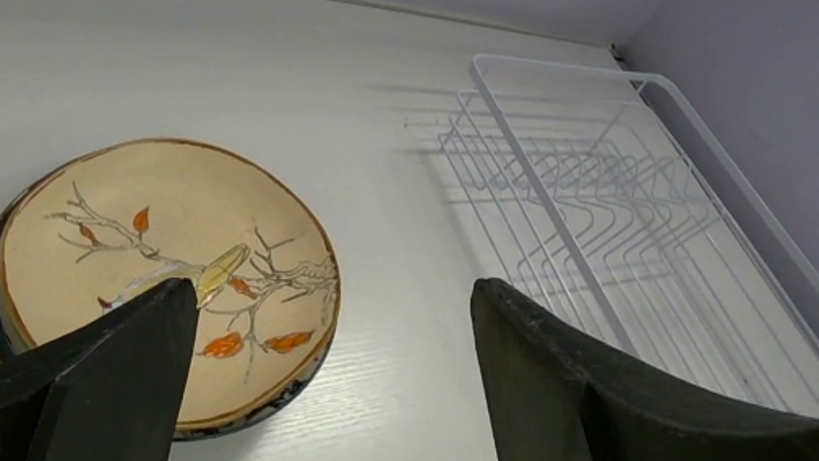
What lateral offset separates the tan plate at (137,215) from the gripper's fingertips? Roughly is fine.
Answer: 13 cm left
gripper pushed 42 cm where it points... still short of the tan plate? Yes or no?
Answer: No
